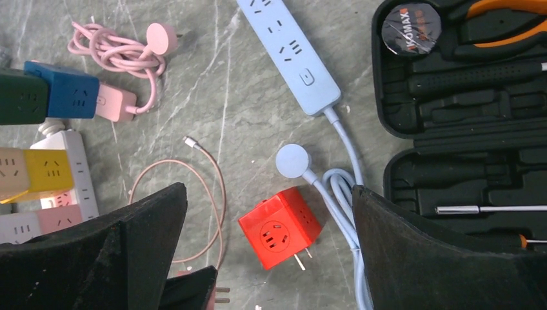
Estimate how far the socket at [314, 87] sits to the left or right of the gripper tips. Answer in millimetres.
That's 43 millimetres right.
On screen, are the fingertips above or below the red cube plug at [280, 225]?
In the image, the fingertips are above the red cube plug at [280, 225].
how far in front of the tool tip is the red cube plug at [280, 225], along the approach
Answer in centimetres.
4.2 centimetres forward.
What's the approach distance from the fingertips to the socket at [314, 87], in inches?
6.5 inches more.
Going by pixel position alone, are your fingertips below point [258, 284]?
No.
